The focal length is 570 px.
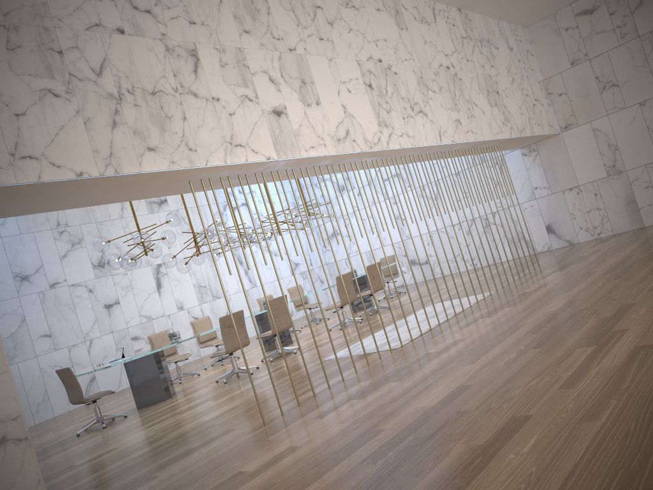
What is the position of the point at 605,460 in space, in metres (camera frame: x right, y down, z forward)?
(1.33, 1.03, 2.70)

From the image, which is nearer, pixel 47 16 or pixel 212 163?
pixel 47 16

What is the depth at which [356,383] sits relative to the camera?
19.4 feet

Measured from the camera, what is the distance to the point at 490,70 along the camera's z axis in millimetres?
10668

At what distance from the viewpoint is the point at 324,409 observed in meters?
5.28

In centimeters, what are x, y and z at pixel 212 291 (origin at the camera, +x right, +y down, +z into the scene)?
(-296, 121, 1462)

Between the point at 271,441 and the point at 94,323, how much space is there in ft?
28.7

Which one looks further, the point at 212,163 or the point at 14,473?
the point at 212,163

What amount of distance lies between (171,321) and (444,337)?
8.46 meters

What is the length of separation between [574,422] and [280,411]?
119 inches

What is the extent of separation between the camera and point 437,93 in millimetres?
8918

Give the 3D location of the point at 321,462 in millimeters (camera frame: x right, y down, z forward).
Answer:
(-37, 1501, 3910)

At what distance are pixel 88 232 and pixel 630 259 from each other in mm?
10740

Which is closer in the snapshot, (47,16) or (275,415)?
(47,16)

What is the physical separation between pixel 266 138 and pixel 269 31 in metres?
1.38

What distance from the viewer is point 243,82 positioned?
232 inches

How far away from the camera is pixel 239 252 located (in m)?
15.6

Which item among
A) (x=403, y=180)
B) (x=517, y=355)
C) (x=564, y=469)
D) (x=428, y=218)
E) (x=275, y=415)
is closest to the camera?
(x=564, y=469)

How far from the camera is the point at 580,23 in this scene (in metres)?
12.0

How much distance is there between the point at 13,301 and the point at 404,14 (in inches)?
359

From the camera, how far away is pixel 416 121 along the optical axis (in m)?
8.23

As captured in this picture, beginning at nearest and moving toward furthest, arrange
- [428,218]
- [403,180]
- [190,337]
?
1. [403,180]
2. [190,337]
3. [428,218]

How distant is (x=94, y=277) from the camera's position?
41.0ft
